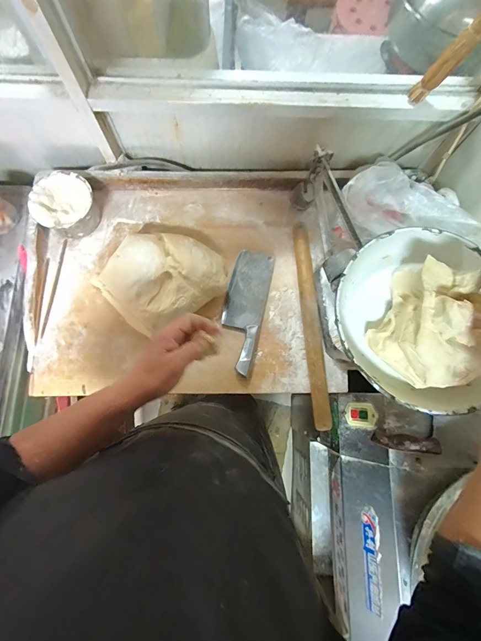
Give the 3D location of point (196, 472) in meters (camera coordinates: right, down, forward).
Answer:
(-0.049, 0.168, 0.350)

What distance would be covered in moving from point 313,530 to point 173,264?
0.866m

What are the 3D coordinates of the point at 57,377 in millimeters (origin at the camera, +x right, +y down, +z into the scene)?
(-389, 122, 674)

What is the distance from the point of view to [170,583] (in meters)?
0.227

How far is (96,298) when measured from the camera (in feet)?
2.367

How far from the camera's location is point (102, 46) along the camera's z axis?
606mm

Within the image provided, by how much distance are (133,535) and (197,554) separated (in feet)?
0.180

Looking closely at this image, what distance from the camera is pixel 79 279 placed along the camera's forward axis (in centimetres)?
72.6

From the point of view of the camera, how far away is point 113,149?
709 millimetres

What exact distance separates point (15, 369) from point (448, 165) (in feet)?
3.353

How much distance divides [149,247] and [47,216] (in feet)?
0.815

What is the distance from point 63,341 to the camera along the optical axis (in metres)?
0.696

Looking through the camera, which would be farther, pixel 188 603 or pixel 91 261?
pixel 91 261

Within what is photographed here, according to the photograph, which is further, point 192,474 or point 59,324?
point 59,324

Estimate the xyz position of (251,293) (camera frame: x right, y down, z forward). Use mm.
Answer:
(26, -62, 715)

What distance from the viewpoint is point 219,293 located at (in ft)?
2.261

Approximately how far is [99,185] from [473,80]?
2.588 ft

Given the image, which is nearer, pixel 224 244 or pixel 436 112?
pixel 436 112

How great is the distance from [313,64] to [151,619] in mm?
1056

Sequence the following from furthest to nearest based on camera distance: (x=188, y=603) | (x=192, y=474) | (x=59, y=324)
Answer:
(x=59, y=324) > (x=192, y=474) > (x=188, y=603)

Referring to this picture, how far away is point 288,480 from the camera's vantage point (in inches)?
51.65

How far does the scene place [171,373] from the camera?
0.391 m

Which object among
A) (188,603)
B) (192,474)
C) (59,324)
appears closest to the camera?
(188,603)
